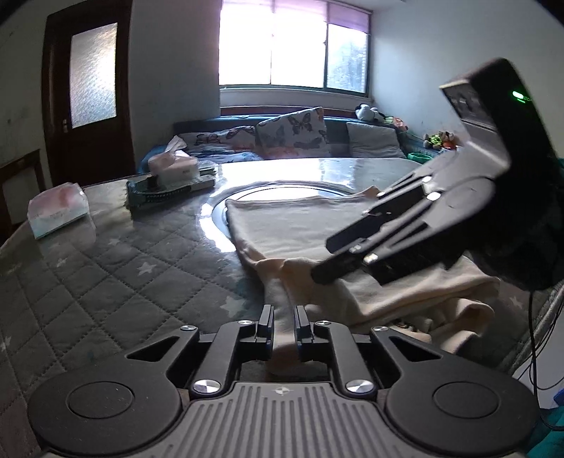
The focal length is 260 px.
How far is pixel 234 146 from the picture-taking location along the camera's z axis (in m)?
1.899

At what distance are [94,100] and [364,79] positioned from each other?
10.664ft

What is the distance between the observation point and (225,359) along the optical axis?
0.077 metres

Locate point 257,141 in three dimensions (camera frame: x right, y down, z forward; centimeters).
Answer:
(-20.6, -86.8, 200.3)

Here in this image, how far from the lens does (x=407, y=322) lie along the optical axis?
0.616 feet

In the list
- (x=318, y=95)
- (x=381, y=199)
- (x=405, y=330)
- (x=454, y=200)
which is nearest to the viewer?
(x=454, y=200)

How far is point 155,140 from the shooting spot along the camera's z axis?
184.9 centimetres

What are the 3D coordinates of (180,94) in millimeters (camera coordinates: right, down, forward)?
(-841, -1257, 1761)

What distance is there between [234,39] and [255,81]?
0.587m

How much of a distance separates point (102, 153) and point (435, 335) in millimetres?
2584

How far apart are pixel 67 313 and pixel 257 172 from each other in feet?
1.631

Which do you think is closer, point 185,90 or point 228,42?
point 185,90

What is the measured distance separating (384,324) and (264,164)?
1.868ft

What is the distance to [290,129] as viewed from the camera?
79.58 inches

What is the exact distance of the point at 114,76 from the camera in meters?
1.592

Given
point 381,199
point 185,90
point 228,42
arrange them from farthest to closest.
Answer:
point 228,42
point 185,90
point 381,199

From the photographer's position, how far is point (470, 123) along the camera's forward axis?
135mm

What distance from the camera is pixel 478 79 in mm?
84

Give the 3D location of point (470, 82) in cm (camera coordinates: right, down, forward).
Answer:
(9.6, -8.5, 8.8)

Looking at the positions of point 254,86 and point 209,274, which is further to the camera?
point 254,86

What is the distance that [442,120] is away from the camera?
6.799 ft

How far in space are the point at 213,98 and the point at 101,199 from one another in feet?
6.100

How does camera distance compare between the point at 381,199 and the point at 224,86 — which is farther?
the point at 224,86
